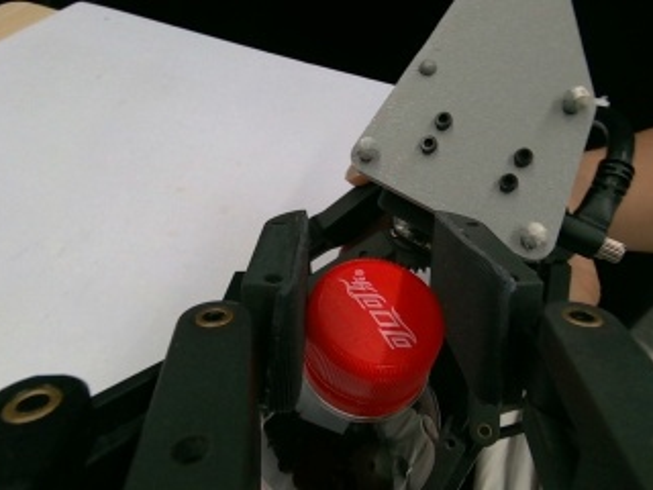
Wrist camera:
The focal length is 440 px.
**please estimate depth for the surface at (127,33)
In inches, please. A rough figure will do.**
20 inches

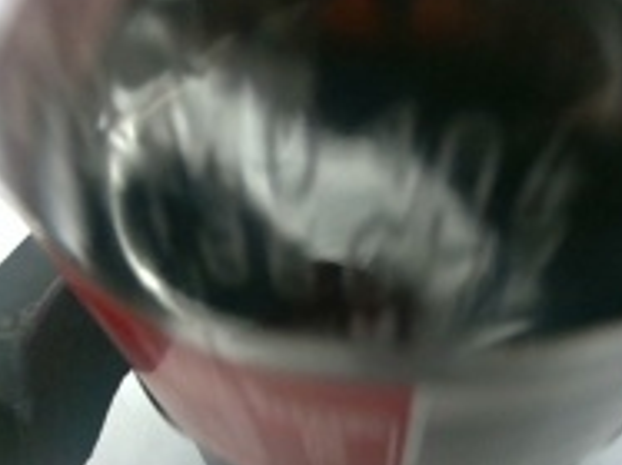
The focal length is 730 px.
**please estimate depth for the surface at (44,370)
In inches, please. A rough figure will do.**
3 inches

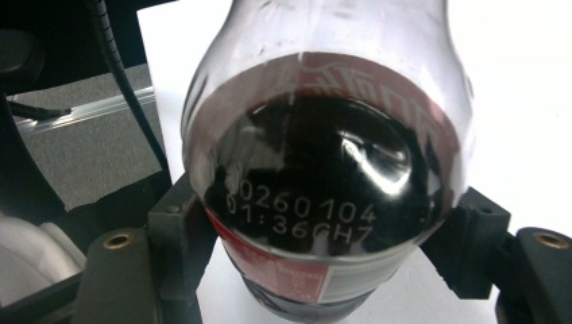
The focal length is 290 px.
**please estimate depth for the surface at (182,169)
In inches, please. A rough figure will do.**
9 inches

